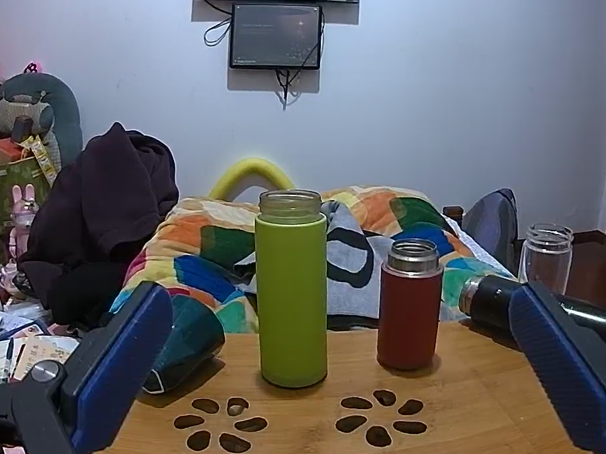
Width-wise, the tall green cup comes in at 2.4 inches.
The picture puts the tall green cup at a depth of 12.7 inches.
